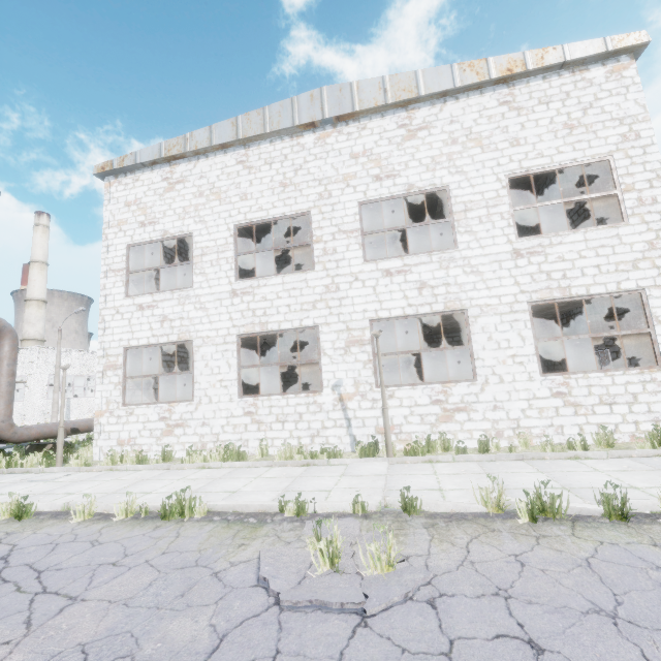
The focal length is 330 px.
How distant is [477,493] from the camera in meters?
5.60

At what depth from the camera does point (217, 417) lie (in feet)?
35.7

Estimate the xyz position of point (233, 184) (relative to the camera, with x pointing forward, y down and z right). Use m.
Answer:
(12.09, -5.34, -3.53)

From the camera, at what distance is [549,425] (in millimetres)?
8836

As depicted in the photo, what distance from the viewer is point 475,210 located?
10.1m

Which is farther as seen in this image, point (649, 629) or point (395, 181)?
point (395, 181)

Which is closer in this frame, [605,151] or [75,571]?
[75,571]

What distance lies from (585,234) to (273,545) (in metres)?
10.9

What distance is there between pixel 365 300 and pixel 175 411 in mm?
7423

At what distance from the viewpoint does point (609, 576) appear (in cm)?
312

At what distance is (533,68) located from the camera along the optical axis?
10055 millimetres

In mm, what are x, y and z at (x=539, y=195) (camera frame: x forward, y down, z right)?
(15953, -6506, 10095)

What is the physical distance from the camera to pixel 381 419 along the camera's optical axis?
9766 millimetres

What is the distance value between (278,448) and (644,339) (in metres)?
11.7

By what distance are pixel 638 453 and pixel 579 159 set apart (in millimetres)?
8100

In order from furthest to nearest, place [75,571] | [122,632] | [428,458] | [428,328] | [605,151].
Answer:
[428,328] → [605,151] → [428,458] → [75,571] → [122,632]

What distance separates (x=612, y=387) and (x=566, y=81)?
922 cm

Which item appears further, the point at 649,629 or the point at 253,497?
the point at 253,497

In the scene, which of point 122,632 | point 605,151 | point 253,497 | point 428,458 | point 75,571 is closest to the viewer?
point 122,632

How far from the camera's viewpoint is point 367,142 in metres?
11.2

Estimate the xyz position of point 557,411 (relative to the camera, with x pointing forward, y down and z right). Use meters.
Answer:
(8.84, 2.17, 6.07)

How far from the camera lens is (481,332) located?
9539mm

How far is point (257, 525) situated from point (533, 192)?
1865cm
